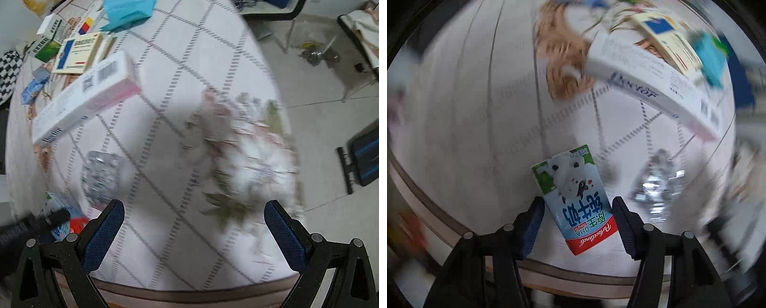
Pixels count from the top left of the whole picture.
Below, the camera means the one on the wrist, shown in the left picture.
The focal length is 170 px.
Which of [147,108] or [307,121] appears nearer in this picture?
[147,108]

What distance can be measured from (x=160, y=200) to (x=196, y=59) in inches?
6.10

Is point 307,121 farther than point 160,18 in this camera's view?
Yes

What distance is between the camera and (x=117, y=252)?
0.172m

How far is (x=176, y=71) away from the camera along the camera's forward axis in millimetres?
171

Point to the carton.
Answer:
[76, 225]

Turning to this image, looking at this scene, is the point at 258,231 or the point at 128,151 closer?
the point at 258,231

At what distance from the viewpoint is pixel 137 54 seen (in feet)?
0.603

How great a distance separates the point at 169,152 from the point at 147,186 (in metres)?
0.042

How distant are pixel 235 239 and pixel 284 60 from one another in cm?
108.7

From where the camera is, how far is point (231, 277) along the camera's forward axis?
145mm

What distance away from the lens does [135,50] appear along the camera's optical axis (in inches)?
7.28

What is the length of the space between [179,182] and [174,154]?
0.028 m

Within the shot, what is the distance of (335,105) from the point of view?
0.735 meters

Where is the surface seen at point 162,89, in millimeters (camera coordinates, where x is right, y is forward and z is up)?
(-29, 173, 69)

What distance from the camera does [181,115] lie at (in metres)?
0.167

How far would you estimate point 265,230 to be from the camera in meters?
0.142

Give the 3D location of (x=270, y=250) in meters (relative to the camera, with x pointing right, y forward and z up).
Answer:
(0.082, 0.137, -0.098)
